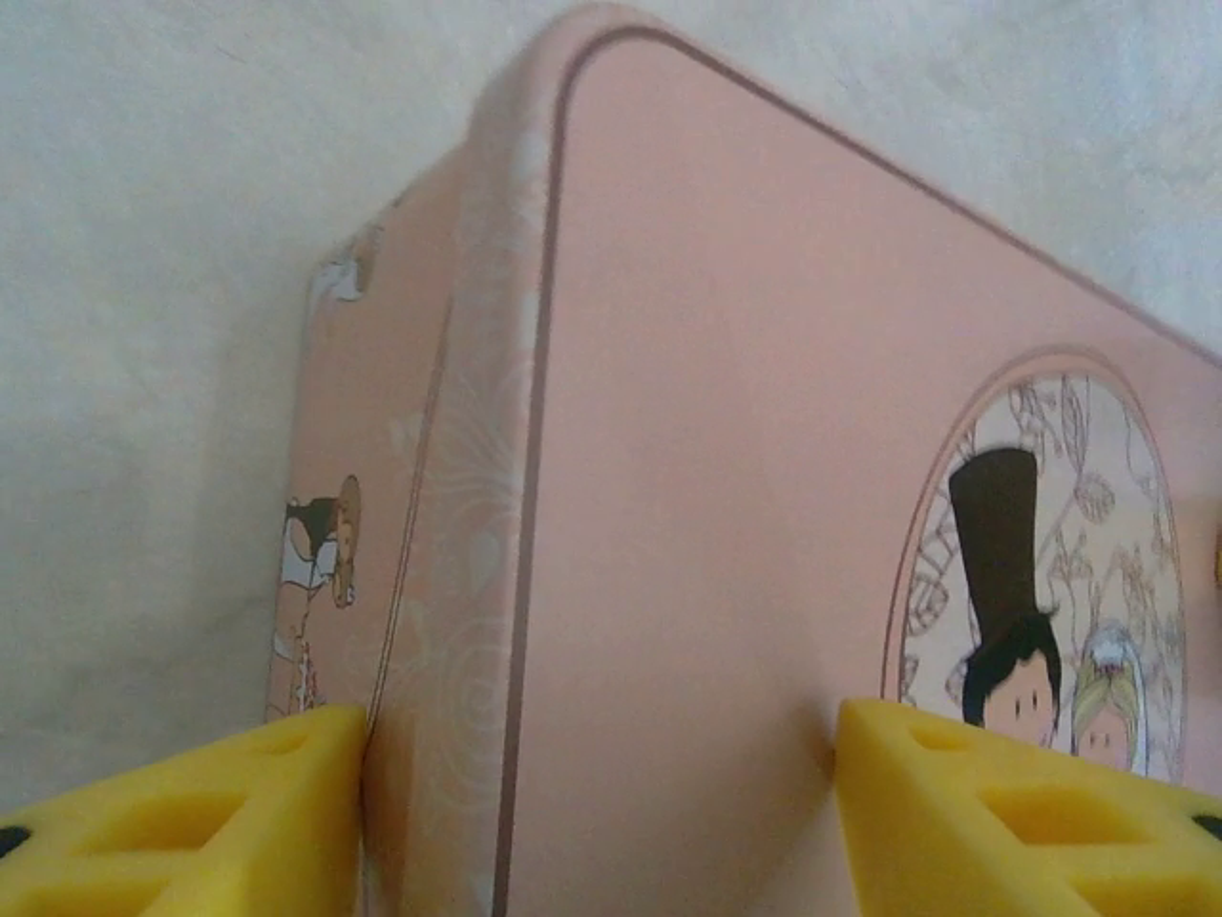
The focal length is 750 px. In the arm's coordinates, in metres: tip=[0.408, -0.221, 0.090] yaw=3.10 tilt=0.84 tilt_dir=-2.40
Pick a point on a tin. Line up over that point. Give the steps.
Tin: pixel (726, 478)
Where the gripper would land: (606, 744)
Error right in the picture ≈ 0.011 m
Error up in the picture ≈ 0.032 m
Picture right, in the arm's axes = (cos(yaw), sin(yaw)) = (cos(3.10), sin(3.10)) = (-0.999, 0.042)
Picture up, in the arm's axes = (-sin(yaw), cos(yaw)) = (-0.042, -0.999)
Move = error right · picture right + error up · picture up = 0.011 · (-0.999, 0.042) + 0.032 · (-0.042, -0.999) = (-0.012, -0.032) m
New position = tip + move = (0.408, -0.221) + (-0.012, -0.032) = (0.396, -0.253) m
Distance to move = √((-0.012)² + (-0.032)²) = 0.034 m
Lined up already (within 0.02 m)? 0.034 ≥ 0.02, so no
